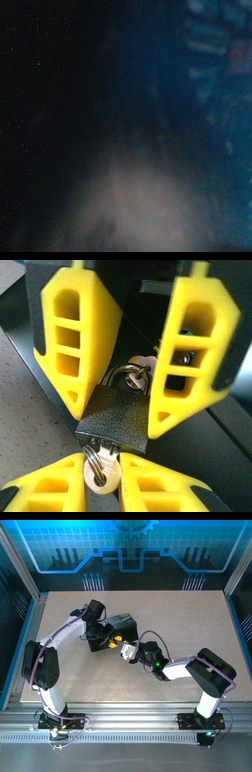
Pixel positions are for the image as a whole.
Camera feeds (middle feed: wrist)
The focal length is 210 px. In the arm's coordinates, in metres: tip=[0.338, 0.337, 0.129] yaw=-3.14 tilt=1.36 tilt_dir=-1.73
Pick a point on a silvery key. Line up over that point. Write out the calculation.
Silvery key: pixel (107, 475)
Where the gripper would land: (103, 464)
Gap right in the picture ≈ -0.003 m
Gap up in the picture ≈ -0.009 m
Picture right, in the arm's axes = (cos(yaw), sin(yaw)) = (cos(-3.14), sin(-3.14)) = (-1.000, -0.002)
Picture up, in the arm's axes = (-sin(yaw), cos(yaw)) = (0.002, -1.000)
Move = gap right × picture right + gap up × picture up = -0.003 × (-1.000, -0.002) + (-0.009) × (0.002, -1.000) = (0.003, 0.009) m
Target = tip + move = (0.338, 0.337) + (0.003, 0.009) = (0.341, 0.346) m
Length of the move = √(0.003² + 0.009²) = 0.009 m
Lined up to begin with (within 0.02 m)? 0.009 < 0.02, so yes
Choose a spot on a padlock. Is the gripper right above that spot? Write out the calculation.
Padlock: pixel (117, 417)
Where the gripper would land: (103, 464)
Gap right in the picture ≈ -0.005 m (measured parallel to the ground, though from here the point appears right of the landing spot)
Gap up in the picture ≈ 0.012 m
Picture right, in the arm's axes = (cos(yaw), sin(yaw)) = (cos(-3.14), sin(-3.14)) = (-1.000, -0.002)
Picture up, in the arm's axes = (-sin(yaw), cos(yaw)) = (0.002, -1.000)
Move = gap right × picture right + gap up × picture up = -0.005 × (-1.000, -0.002) + 0.012 × (0.002, -1.000) = (0.005, -0.012) m
Target = tip + move = (0.338, 0.337) + (0.005, -0.012) = (0.343, 0.325) m
Length of the move = √(0.005² + (-0.012)²) = 0.013 m
Lined up (within 0.02 m)? 0.013 < 0.02, so yes
